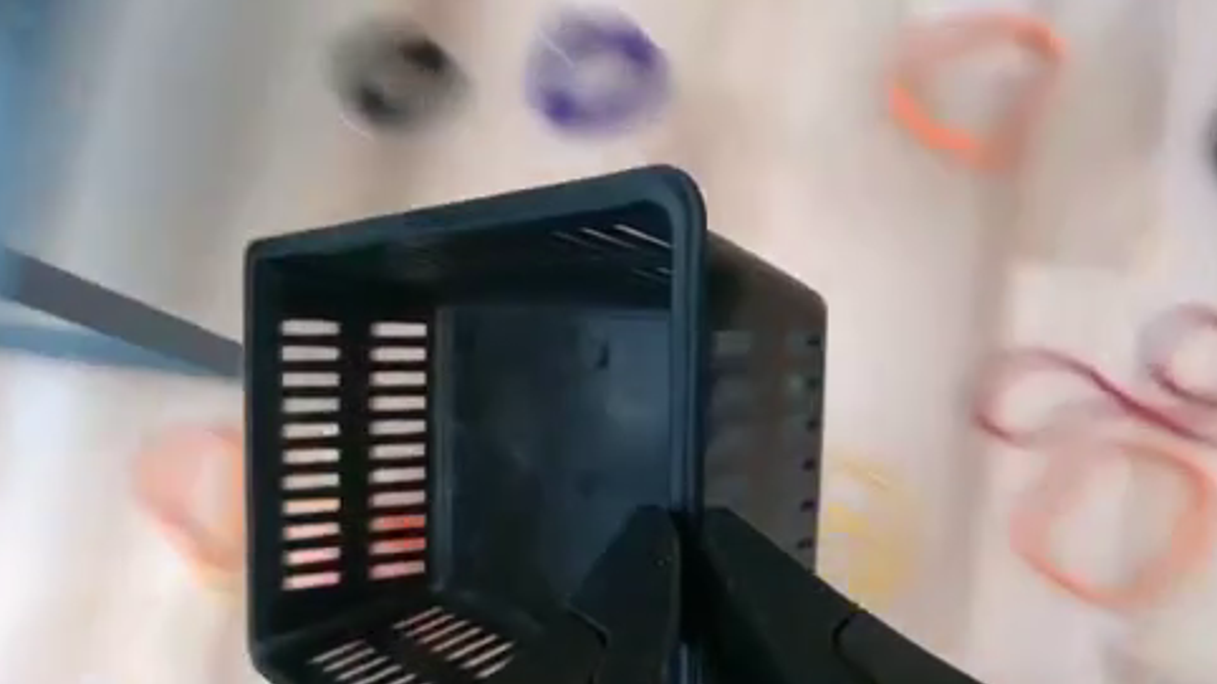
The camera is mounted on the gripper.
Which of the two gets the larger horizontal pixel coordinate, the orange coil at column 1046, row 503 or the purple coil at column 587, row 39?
The orange coil.
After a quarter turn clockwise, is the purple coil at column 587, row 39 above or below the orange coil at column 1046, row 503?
Above.
